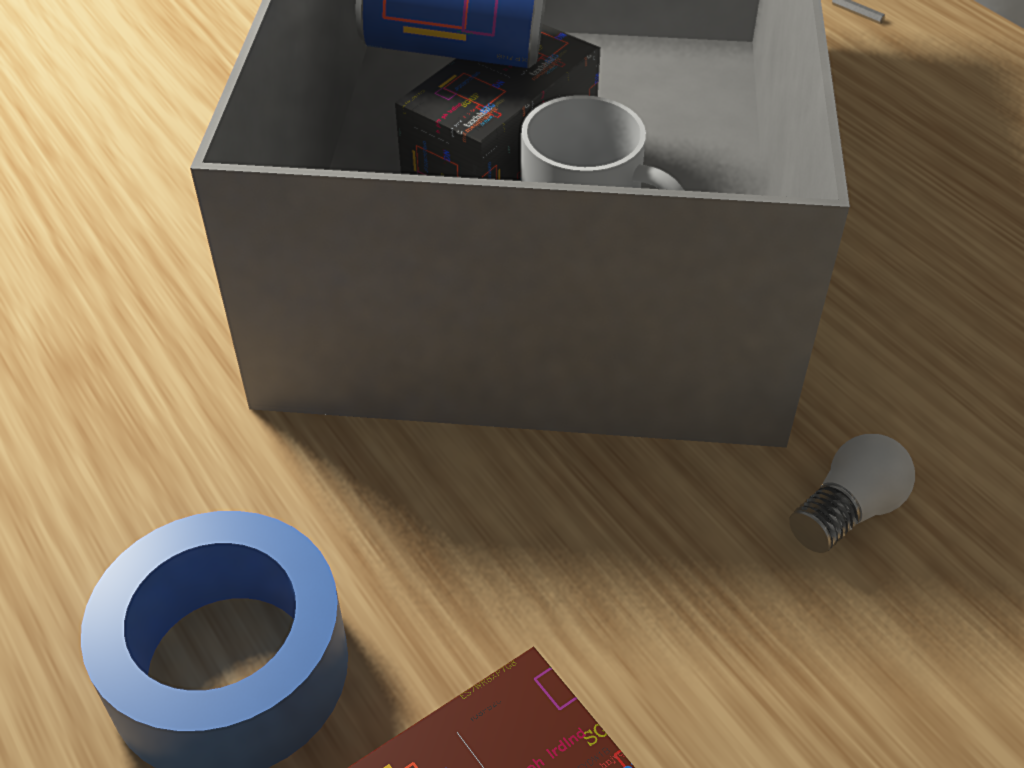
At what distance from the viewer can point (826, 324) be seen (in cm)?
73.7

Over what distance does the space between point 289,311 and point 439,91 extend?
203 millimetres

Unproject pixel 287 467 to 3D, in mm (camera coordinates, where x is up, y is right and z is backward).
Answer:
(-45, -121, -665)

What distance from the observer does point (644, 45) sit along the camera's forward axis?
932mm

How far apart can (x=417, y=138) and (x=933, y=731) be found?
0.45m

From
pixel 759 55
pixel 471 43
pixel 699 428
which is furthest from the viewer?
pixel 759 55

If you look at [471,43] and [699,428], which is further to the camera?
[471,43]

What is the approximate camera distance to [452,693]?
1.886 ft

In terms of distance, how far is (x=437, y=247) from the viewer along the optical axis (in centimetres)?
58.8

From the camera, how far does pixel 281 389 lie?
677 millimetres

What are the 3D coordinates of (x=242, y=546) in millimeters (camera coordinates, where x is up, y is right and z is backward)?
(-76, -126, -574)

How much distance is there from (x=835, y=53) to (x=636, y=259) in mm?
438

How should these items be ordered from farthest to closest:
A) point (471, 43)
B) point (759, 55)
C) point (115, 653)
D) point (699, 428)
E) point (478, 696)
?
point (759, 55)
point (471, 43)
point (699, 428)
point (115, 653)
point (478, 696)

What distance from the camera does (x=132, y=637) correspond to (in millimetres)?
558

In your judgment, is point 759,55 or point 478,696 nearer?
point 478,696

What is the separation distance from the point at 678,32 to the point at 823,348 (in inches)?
12.97

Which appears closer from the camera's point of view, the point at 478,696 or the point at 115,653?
the point at 478,696

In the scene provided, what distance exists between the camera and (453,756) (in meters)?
0.47

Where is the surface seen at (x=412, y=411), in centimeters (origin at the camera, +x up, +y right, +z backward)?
(-1.5, -5.5, -68.0)

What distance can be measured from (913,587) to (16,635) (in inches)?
17.38

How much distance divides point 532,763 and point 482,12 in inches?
17.48

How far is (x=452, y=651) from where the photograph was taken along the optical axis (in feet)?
1.93

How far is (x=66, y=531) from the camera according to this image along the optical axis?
2.089ft
